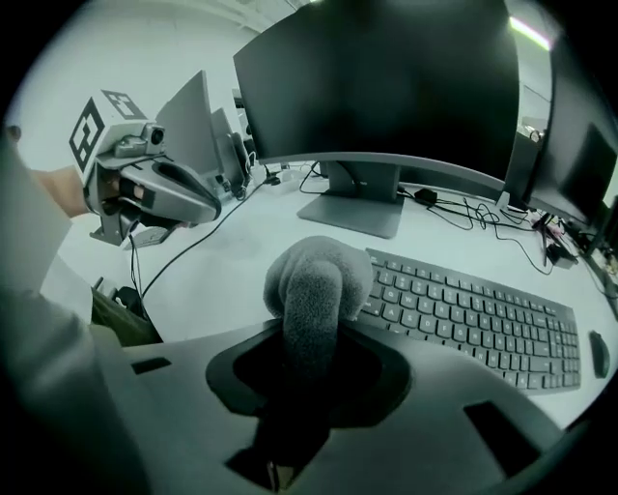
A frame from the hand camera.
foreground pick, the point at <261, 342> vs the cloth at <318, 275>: point at <261, 342>
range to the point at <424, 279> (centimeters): 14.2
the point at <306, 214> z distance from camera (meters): 0.324
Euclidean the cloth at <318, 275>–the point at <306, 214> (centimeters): 24.5
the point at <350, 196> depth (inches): 13.8
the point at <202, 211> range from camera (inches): 4.7
